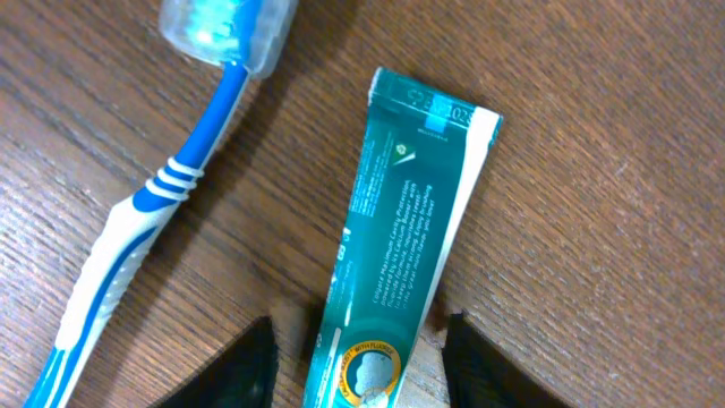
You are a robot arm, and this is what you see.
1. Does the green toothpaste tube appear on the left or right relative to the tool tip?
right
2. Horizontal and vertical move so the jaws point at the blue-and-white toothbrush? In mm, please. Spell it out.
left by twenty-seven millimetres, up by seventy-one millimetres
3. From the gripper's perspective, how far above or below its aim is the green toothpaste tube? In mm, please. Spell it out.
up by forty-eight millimetres
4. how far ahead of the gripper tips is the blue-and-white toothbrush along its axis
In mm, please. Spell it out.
fourteen millimetres
